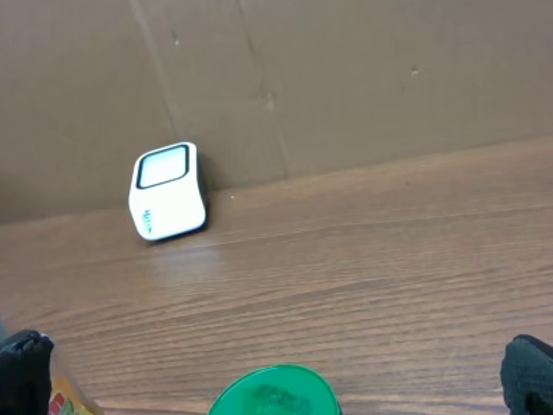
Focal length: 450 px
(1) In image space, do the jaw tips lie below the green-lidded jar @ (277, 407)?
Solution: No.
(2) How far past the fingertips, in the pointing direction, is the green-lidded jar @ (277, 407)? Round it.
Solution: The axial distance from the jaws to the green-lidded jar @ (277, 407) is 8 cm.
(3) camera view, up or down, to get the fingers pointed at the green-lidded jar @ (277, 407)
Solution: For the jaws to point directly at the green-lidded jar @ (277, 407), the camera frame direction is down.
